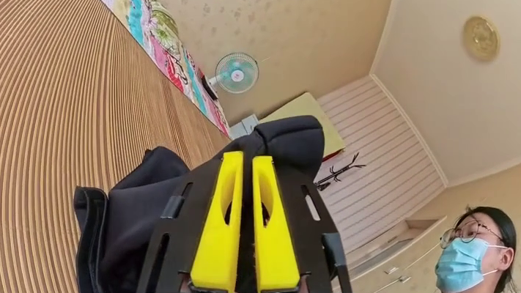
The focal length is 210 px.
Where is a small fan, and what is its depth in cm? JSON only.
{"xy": [237, 73], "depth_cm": 181.8}
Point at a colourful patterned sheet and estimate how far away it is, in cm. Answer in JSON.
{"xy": [163, 41], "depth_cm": 111.5}
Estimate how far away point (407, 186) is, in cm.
289.2
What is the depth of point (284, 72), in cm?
256.3
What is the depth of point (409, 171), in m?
2.939
